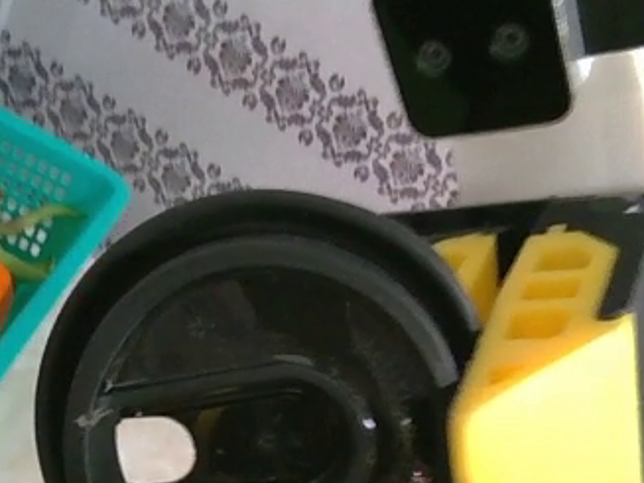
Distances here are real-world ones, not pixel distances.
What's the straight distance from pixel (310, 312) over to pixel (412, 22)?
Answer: Straight line: 8.4 cm.
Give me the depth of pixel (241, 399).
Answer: That's 13.3 cm.
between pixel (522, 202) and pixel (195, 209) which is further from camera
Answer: Pixel (522, 202) lies farther out.
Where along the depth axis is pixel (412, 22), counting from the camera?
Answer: About 18.6 cm from the camera.
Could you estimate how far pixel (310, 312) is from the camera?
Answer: Depth: 13.4 cm.
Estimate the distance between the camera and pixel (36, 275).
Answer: Close to 54.6 cm.
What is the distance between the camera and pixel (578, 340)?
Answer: I'd estimate 13.2 cm.
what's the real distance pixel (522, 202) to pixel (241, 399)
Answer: 9.3 cm
